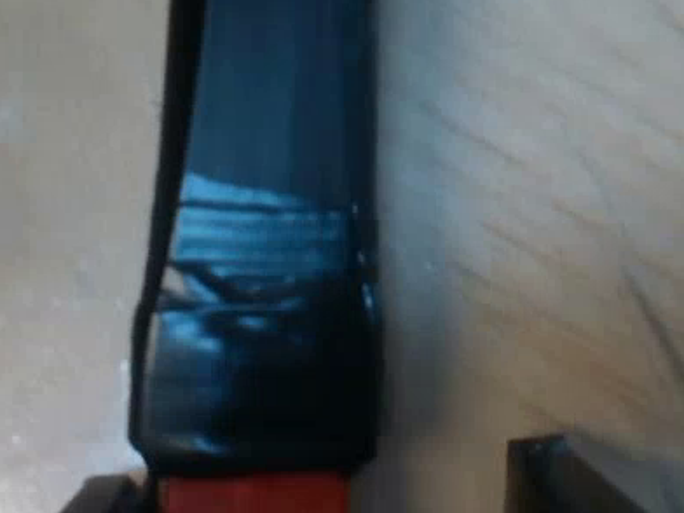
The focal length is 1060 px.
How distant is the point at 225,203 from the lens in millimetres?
103

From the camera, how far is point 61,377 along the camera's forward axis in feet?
0.423

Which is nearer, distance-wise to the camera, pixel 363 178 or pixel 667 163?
pixel 363 178

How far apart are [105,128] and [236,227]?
3.8cm

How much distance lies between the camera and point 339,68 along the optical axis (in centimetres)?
10.5

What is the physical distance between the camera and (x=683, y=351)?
0.132m

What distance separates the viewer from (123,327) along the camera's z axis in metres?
0.130

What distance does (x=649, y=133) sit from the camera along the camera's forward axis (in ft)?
0.444

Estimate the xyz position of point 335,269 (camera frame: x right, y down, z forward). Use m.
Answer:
(-0.001, 0.001, 0.105)

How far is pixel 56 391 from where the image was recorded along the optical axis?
0.422ft

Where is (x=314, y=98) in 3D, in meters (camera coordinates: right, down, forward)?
(-0.003, -0.015, 0.105)

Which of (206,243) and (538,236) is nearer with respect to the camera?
(206,243)

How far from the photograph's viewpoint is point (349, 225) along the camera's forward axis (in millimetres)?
106

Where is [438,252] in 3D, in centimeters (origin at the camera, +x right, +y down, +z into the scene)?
(1.2, -0.1, 13.3)

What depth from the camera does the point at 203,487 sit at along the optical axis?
0.351ft

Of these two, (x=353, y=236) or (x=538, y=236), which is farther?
(x=538, y=236)

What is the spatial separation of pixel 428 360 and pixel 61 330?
0.148 ft

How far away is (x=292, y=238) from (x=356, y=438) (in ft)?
0.068

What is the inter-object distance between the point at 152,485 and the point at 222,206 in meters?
0.032

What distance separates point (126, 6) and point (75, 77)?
0.011 meters
